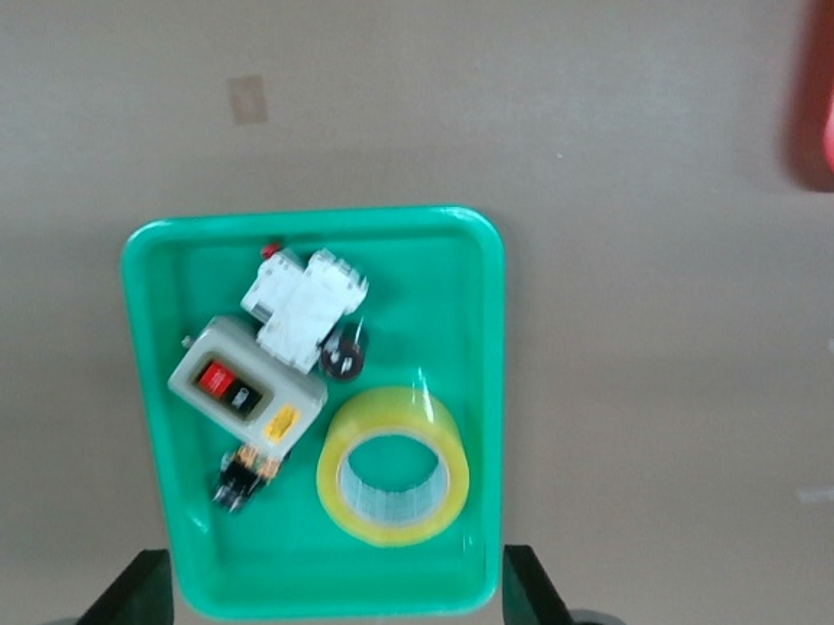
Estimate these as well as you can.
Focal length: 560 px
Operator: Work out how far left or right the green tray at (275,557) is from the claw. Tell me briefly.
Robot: Around 0.077 metres left.
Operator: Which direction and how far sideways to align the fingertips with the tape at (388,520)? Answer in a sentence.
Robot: That's 0.020 metres right.
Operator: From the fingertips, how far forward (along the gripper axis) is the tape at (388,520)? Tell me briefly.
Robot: About 0.254 metres along the axis.
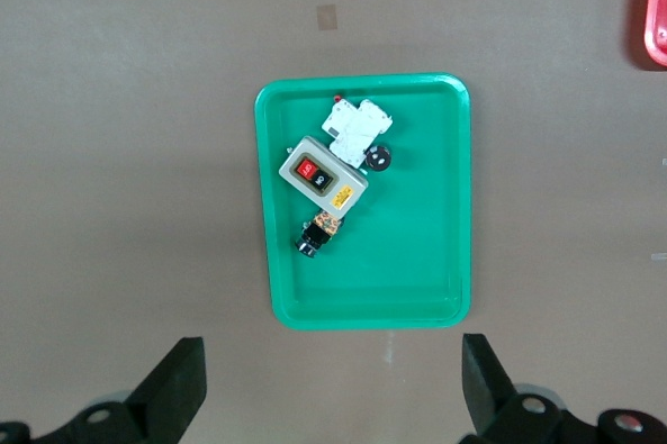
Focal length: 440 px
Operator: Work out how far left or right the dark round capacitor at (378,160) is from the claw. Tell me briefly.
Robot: Around 0.027 metres right.
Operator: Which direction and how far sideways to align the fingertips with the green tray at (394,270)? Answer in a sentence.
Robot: That's 0.051 metres right.
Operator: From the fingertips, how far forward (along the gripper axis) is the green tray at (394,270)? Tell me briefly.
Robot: About 0.424 metres along the axis.
